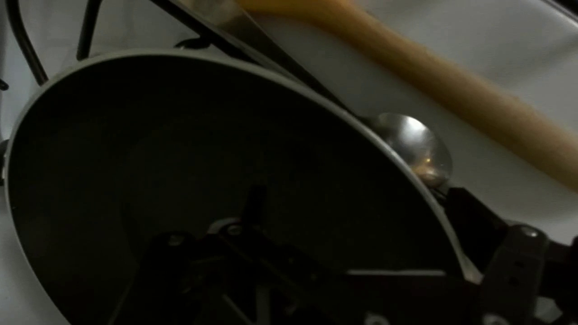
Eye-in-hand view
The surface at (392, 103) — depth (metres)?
Approx. 0.184 metres.
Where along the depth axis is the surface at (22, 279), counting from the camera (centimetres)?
Approx. 31.1 centimetres.
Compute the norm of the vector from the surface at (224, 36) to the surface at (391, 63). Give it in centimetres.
Approx. 9.6 centimetres.
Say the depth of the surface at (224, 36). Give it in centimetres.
Approx. 19.2 centimetres.
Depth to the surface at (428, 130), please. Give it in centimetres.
Approx. 18.1 centimetres.
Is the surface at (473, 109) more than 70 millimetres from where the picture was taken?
Yes.
